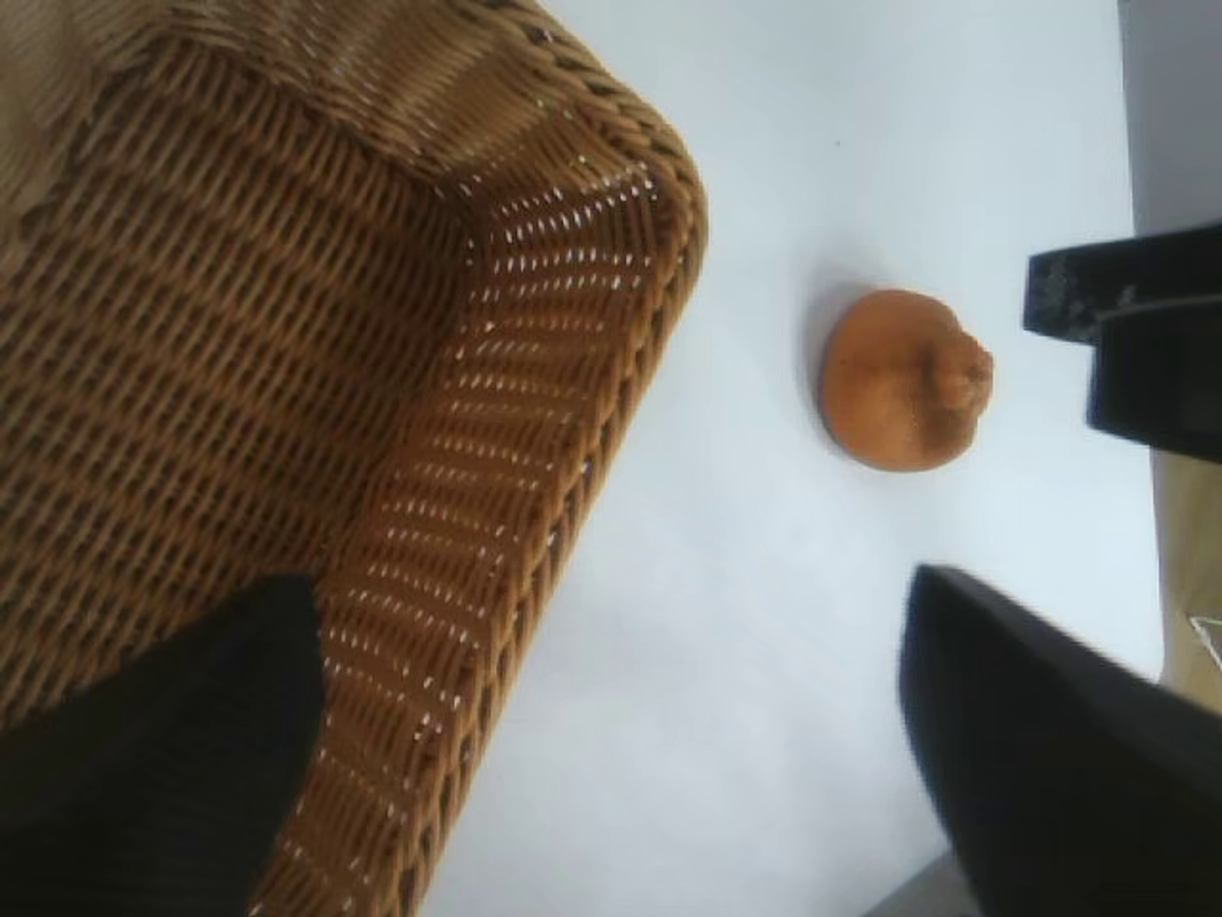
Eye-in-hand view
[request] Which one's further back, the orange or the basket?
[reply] the orange
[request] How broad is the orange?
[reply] 7.7 centimetres
